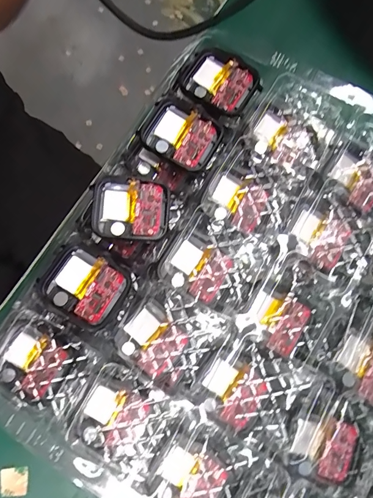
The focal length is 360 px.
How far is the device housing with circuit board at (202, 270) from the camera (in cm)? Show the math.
Edges: (165, 255), (254, 299)
True size ≈ 5.7 cm
Size in the image = √((254 - 165)² + (299 - 255)²) = 99 px
Distance = focal length × true size / size in the image = 360 × 5.7 / 99 = 20.7 cm
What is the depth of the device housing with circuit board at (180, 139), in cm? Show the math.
Edges: (150, 113), (213, 154)
True size ≈ 4.6 cm
Size in the image = √((213 - 150)² + (154 - 113)²) = 75 px
Distance = focal length × true size / size in the image = 360 × 4.6 / 75 = 22.1 cm
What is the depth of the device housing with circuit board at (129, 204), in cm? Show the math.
Edges: (91, 208), (169, 208)
True size ≈ 4.4 cm
Size in the image = 169 - 91 = 78 px
Distance = focal length × true size / size in the image = 360 × 4.4 / 78 = 20.3 cm
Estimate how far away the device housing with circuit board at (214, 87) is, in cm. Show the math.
Edges: (184, 67), (241, 112)
True size ≈ 4.6 cm
Size in the image = √((241 - 184)² + (112 - 67)²) = 73 px
Distance = focal length × true size / size in the image = 360 × 4.6 / 73 = 22.7 cm
